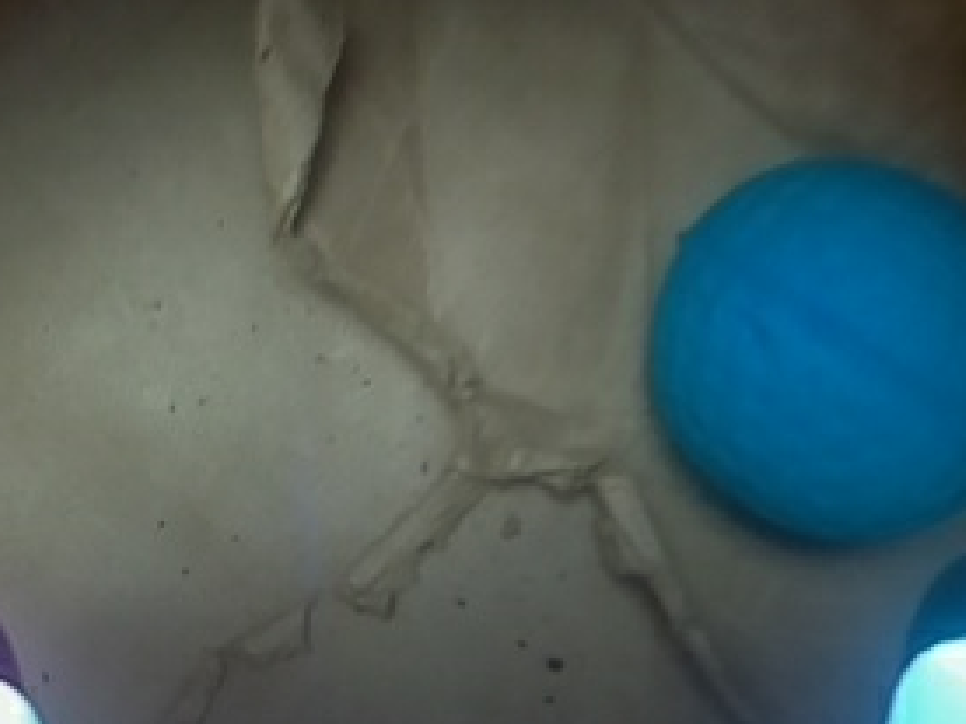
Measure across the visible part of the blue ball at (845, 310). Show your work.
Physical span ≈ 4.1 cm
Endpoints: (845, 162), (845, 540)
Span in the image = 540 − 162 = 378 px
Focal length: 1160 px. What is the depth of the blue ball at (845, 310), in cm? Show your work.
Distance = focal length × physical span / span in the image = 1160 × 4.1 / 378 = 12.6 cm
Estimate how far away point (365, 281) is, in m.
0.140
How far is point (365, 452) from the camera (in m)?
0.142
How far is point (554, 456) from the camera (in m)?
0.141
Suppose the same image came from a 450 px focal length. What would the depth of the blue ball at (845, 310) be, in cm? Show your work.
Distance = focal length × physical span / span in the image = 450 × 4.1 / 378 = 4.9 cm
